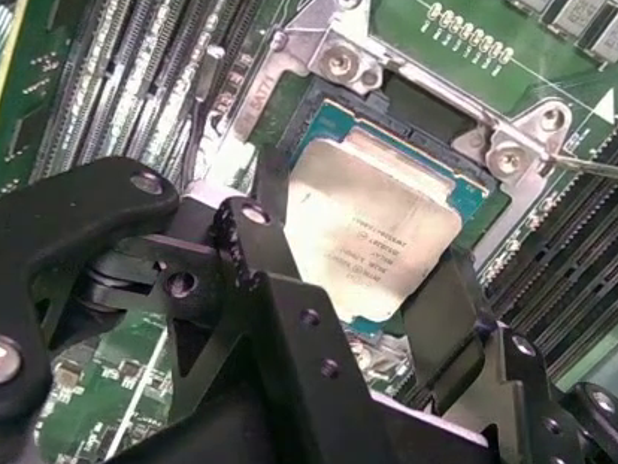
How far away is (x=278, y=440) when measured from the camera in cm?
7.3

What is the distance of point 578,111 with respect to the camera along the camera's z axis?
141mm

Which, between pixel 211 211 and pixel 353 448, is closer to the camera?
pixel 353 448

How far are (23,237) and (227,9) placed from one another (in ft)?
0.246

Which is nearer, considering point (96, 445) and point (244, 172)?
point (244, 172)

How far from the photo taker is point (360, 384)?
0.081 metres

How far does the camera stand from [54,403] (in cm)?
19.4

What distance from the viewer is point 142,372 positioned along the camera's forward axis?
7.31 inches

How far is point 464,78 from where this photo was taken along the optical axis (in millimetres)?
138

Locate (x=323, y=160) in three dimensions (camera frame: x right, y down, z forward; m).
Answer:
(0.003, -0.017, 0.140)

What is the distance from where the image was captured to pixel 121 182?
105 millimetres

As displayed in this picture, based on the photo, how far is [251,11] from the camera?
5.24 inches

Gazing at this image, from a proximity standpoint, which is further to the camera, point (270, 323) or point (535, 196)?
point (535, 196)

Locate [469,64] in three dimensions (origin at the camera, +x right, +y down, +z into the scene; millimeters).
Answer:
(37, -38, 137)

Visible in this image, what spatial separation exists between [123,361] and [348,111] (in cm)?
10.6

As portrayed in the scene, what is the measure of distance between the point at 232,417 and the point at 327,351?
17mm

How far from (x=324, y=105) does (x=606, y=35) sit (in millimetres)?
62
